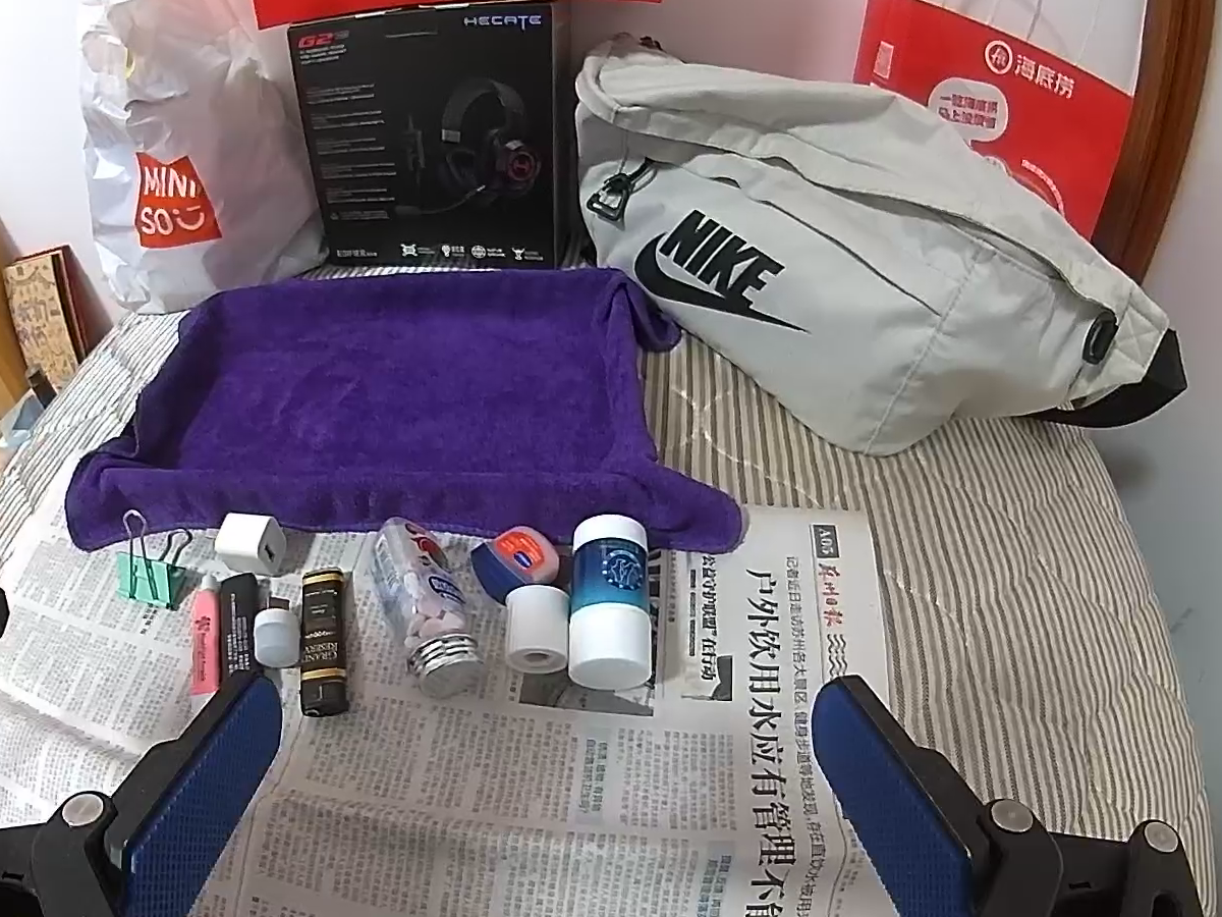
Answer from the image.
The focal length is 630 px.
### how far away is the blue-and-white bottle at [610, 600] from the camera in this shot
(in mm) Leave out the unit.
266

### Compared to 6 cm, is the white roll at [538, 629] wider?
nope

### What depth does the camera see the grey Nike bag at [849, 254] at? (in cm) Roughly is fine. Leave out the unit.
30

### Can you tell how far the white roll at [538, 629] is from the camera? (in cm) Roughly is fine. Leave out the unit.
27

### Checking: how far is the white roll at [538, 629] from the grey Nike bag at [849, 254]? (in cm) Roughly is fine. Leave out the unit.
26

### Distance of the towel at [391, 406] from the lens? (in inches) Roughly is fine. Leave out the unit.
16

